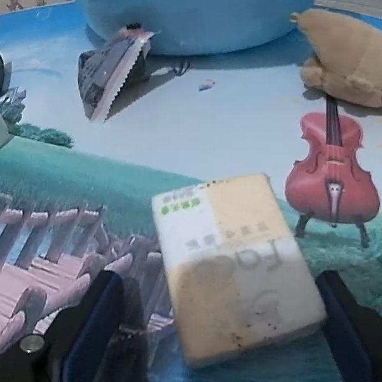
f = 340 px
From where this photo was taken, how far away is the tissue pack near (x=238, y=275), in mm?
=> ~105 millimeters
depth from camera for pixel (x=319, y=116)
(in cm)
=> ~17.9 centimeters
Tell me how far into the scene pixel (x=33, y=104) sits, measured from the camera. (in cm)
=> ~21.5 centimeters
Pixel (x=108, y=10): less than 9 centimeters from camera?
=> nope
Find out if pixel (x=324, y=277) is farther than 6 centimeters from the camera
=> yep
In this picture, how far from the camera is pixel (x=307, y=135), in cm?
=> ~17.0 centimeters
